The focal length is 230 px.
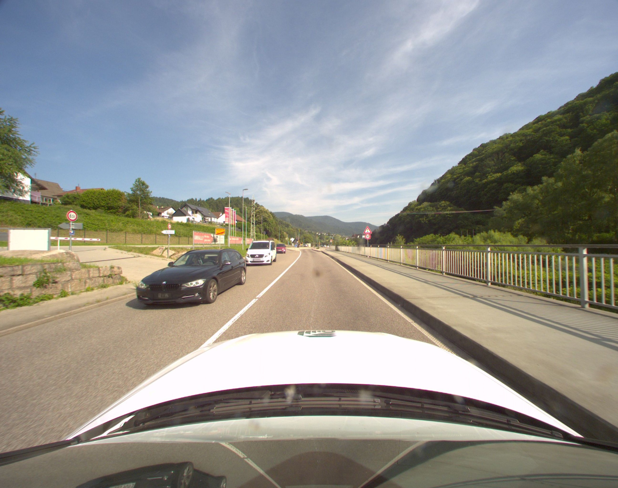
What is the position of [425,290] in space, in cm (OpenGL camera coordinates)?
(308, -129, -631)

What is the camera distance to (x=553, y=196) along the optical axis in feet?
187

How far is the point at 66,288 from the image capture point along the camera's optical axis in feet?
22.1

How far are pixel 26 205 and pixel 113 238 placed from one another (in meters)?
11.9

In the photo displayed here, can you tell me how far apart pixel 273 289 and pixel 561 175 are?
82.6 meters

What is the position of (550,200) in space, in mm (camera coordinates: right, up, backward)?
(58911, 10448, -57338)

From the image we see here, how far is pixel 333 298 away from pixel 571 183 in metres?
89.2

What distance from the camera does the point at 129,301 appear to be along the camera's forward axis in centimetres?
655

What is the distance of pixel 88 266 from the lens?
814cm

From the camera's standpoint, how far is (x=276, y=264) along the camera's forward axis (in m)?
17.0

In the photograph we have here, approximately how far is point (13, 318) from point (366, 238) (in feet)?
70.9

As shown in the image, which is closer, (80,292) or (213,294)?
(213,294)

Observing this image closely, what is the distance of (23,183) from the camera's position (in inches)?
1447

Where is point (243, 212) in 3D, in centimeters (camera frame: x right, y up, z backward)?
(-899, 382, -2968)

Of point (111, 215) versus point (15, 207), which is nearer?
point (15, 207)

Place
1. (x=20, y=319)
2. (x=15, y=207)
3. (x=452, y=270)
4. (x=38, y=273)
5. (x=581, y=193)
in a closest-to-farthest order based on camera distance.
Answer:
1. (x=20, y=319)
2. (x=38, y=273)
3. (x=452, y=270)
4. (x=15, y=207)
5. (x=581, y=193)

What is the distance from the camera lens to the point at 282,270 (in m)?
13.5

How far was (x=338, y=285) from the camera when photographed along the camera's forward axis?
27.6 feet

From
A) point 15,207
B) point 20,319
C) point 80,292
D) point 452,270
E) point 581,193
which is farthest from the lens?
point 581,193

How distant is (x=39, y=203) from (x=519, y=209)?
120639mm

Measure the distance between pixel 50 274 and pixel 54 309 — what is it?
1.70m

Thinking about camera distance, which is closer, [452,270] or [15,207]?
[452,270]

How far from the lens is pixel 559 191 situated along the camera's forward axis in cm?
5670
